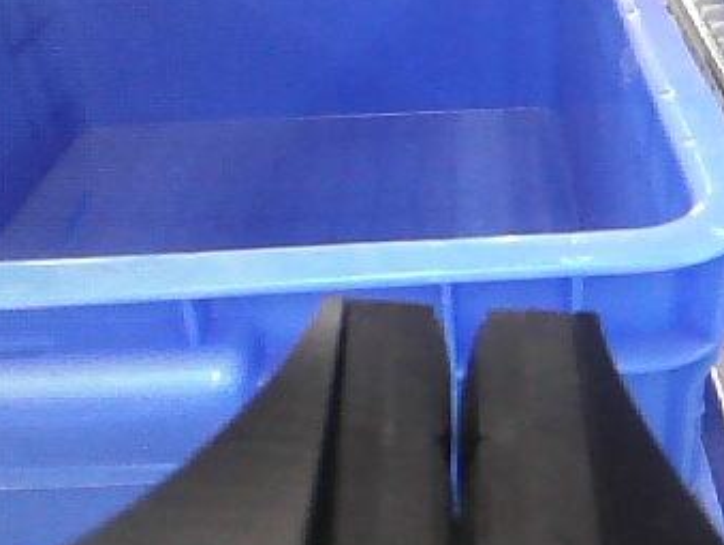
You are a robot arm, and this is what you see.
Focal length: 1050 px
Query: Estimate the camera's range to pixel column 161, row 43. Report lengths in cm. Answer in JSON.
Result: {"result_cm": 61.7}
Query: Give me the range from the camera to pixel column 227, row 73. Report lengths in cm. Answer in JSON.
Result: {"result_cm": 62.4}
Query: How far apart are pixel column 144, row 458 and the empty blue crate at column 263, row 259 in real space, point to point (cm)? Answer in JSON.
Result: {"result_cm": 4.9}
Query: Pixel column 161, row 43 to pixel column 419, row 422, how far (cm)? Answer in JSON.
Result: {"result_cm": 55.1}
